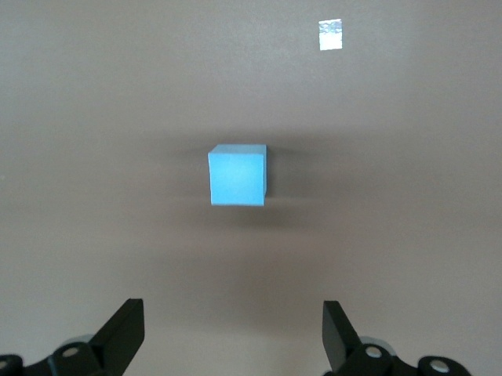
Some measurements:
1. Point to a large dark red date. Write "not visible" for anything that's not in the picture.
not visible
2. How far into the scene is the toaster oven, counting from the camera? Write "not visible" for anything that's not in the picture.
not visible
